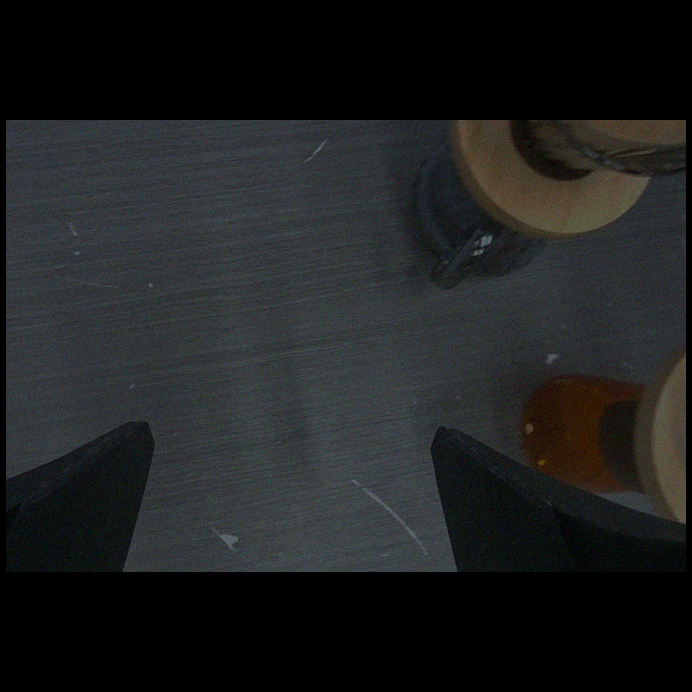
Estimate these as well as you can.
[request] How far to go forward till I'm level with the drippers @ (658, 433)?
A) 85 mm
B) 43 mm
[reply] B
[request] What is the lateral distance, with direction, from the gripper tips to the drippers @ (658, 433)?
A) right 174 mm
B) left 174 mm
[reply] A
